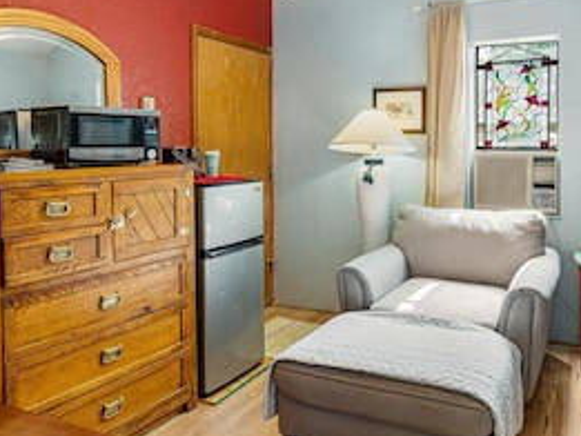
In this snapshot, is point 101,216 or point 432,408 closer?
point 432,408

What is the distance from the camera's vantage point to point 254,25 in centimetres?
399

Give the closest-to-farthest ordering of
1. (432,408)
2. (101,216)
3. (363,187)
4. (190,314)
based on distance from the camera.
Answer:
(432,408) < (101,216) < (190,314) < (363,187)

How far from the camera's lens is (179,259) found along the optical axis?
278 centimetres

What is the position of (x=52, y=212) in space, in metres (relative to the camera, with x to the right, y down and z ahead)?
(-0.85, -0.05, 2.22)

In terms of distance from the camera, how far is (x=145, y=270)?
2.62 metres

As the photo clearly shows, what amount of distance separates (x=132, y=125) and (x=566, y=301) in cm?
277

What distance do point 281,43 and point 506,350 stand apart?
293 cm

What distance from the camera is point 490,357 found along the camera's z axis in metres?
2.11

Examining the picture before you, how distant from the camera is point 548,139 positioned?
332 centimetres

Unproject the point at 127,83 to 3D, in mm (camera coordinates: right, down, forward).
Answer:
(-845, -754, 3063)

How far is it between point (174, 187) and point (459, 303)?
152 centimetres

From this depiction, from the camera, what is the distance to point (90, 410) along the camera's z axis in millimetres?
2475

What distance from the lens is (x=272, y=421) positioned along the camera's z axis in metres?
2.80

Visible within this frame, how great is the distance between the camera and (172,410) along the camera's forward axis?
2.86 metres

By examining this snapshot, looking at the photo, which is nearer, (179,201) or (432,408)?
(432,408)

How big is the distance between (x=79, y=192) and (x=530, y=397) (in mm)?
2176

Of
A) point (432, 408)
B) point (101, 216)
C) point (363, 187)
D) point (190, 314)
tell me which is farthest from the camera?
point (363, 187)

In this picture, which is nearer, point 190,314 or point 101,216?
point 101,216

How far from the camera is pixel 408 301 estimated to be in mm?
2846

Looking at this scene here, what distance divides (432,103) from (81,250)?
233cm

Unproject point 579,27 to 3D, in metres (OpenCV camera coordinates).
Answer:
(1.85, -1.21, 3.07)

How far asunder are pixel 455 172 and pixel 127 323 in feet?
7.05
